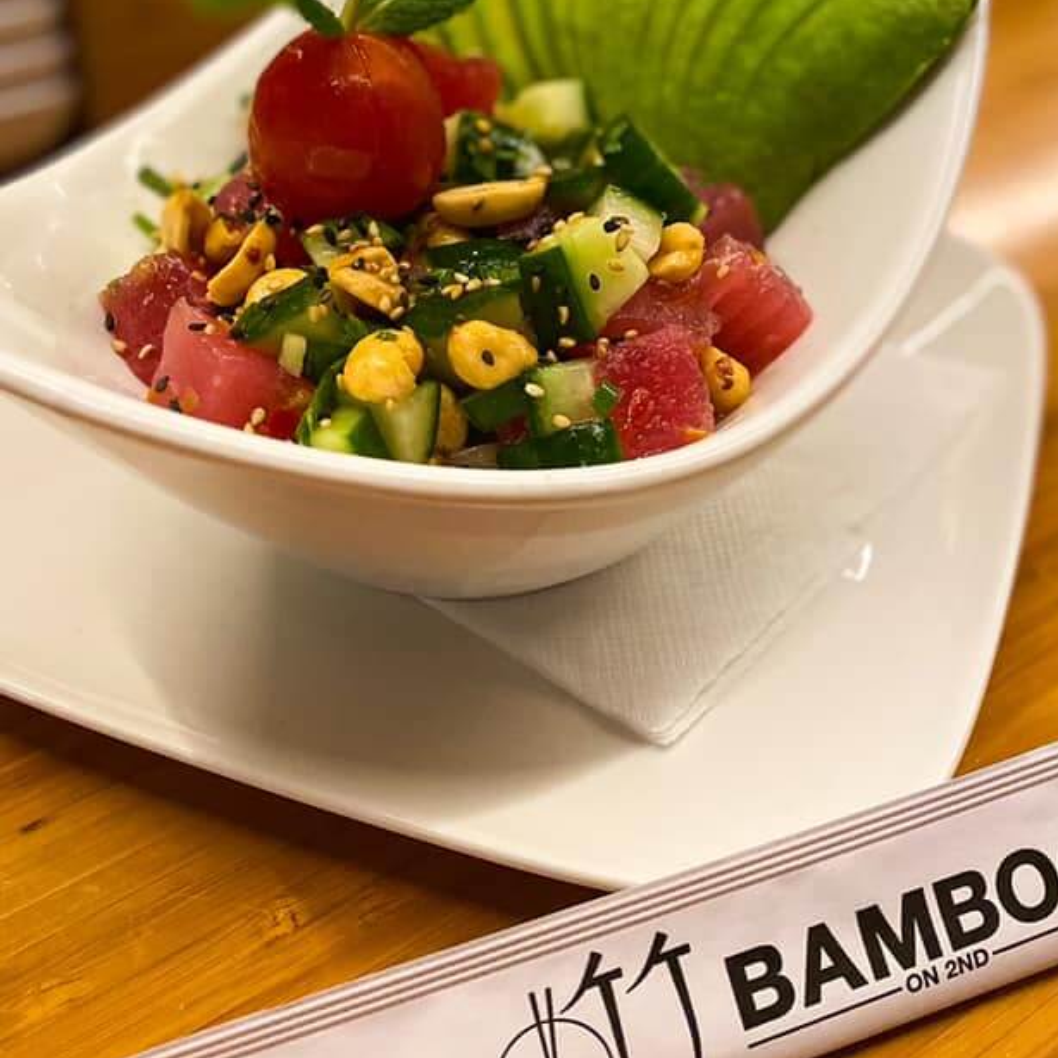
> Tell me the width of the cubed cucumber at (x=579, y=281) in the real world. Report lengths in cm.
1.7 cm
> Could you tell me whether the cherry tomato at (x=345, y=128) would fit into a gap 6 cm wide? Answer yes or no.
yes
